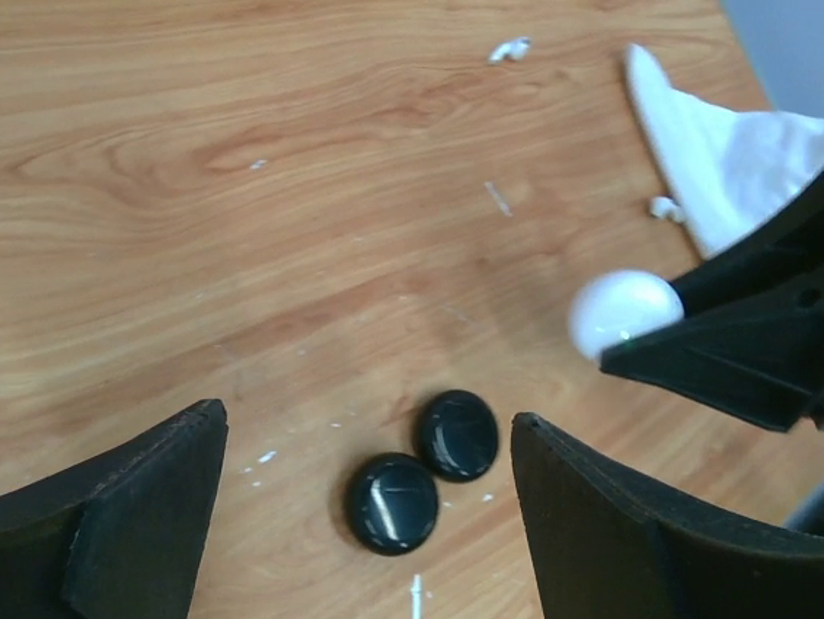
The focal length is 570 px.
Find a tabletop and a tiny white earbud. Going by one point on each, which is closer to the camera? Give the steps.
Tabletop: pixel (109, 171), depth ≈ 26.7 cm
Tiny white earbud: pixel (510, 51), depth ≈ 39.5 cm
Comparison: 26.7 < 39.5
Answer: tabletop
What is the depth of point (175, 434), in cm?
11.8
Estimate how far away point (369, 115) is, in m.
0.338
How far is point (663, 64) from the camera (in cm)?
48.1
